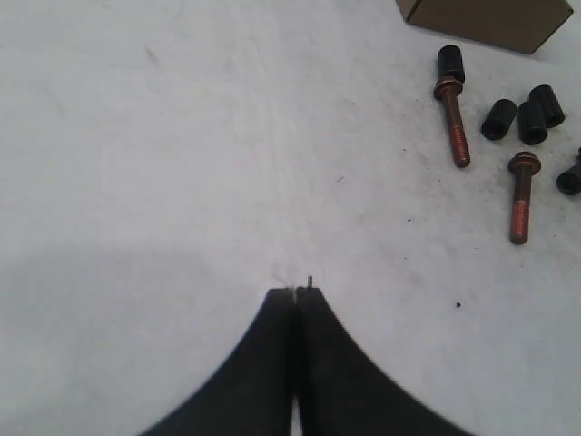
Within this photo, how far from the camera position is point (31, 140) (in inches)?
7.85

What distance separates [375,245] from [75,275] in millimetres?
141

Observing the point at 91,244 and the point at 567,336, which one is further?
the point at 567,336

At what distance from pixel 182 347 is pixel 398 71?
253 mm

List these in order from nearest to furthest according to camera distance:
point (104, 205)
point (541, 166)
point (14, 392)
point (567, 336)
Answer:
1. point (14, 392)
2. point (104, 205)
3. point (567, 336)
4. point (541, 166)

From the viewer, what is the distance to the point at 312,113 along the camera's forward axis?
274mm

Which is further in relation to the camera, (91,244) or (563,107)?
(563,107)

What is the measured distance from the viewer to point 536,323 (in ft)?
0.810

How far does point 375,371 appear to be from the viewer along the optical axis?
7.9cm

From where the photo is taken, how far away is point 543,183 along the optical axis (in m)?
0.325

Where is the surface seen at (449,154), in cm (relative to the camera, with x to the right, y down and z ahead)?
(10.6, -2.9, 30.2)

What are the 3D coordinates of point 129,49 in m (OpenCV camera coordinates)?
(-0.090, -0.083, 0.252)

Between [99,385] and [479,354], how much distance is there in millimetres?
172

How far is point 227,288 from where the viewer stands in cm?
19.2

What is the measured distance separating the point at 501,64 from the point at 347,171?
235 millimetres

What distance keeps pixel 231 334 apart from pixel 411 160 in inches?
6.47

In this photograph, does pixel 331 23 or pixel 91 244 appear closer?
pixel 91 244

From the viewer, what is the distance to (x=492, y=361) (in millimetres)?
222

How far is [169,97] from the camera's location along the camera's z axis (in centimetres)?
24.1

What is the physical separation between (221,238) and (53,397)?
0.283 ft

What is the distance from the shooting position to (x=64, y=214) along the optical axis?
0.186 metres

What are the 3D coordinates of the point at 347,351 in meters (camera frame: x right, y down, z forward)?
(0.011, 0.029, 0.085)

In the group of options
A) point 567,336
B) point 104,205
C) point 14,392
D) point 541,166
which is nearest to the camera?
point 14,392
